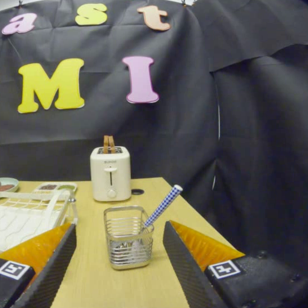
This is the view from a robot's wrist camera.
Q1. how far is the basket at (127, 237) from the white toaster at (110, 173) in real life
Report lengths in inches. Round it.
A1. 12 in

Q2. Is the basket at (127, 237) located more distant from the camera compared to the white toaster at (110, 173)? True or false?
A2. false

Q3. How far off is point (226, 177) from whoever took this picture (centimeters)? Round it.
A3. 90 cm

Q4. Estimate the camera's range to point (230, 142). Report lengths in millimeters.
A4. 864 mm

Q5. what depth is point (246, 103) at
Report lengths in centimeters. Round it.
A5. 73 cm

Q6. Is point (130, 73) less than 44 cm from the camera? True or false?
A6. false

